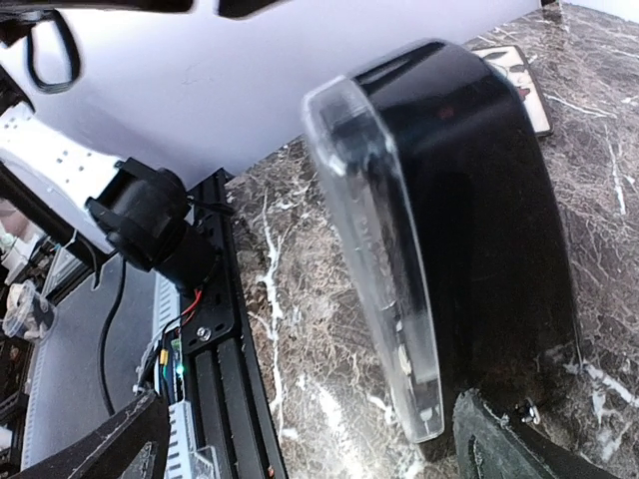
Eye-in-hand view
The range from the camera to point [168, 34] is 37.9 cm.
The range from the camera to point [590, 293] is 17.7 cm.
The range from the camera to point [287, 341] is 27.7 cm.
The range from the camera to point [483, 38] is 43.3 cm.
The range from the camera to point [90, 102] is 40.3 cm.
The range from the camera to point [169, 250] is 31.8 cm.
